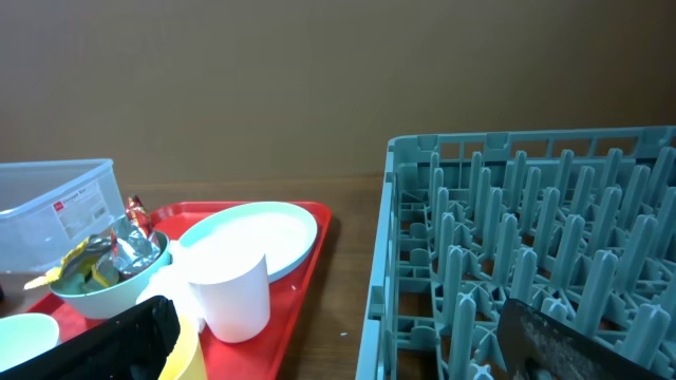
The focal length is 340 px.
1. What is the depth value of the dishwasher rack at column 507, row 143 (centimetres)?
47.5 cm
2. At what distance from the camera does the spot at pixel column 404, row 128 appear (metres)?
0.590 m
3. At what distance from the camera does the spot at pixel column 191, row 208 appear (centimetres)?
56.3 cm
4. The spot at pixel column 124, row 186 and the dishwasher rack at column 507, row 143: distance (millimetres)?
721 mm
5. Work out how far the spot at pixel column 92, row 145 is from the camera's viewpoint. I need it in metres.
0.692 m
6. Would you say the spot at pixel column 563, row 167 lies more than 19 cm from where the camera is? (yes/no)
yes
